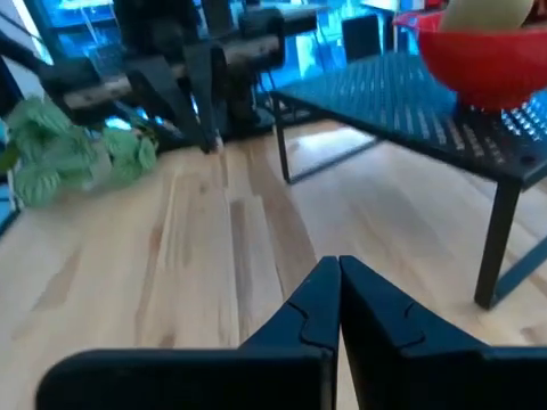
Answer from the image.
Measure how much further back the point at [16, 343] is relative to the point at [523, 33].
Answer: 13.5 centimeters
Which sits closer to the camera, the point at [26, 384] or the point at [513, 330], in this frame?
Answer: the point at [513, 330]
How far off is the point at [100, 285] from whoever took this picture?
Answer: 42.5 centimeters
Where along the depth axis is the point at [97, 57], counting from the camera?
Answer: 28.7 centimeters
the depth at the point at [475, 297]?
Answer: 30.4 centimeters
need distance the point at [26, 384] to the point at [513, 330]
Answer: 41.2 centimeters
